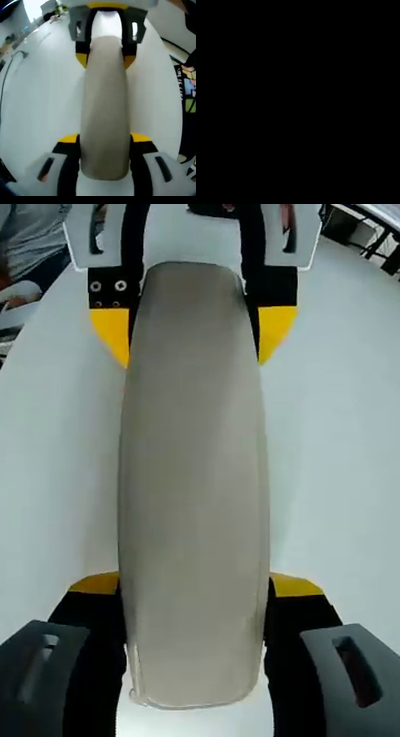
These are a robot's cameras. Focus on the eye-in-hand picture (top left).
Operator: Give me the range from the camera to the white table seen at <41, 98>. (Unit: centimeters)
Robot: approx. 16.2 cm
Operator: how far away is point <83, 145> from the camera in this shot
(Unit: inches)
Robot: approx. 3.4 in
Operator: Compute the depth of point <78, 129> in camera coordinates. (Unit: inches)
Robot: approx. 5.2 in
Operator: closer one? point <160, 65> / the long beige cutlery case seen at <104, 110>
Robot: the long beige cutlery case seen at <104, 110>
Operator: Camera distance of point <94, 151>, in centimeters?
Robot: approx. 7.9 cm
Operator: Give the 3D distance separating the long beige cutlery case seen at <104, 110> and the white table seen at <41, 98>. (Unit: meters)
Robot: approx. 0.152 m
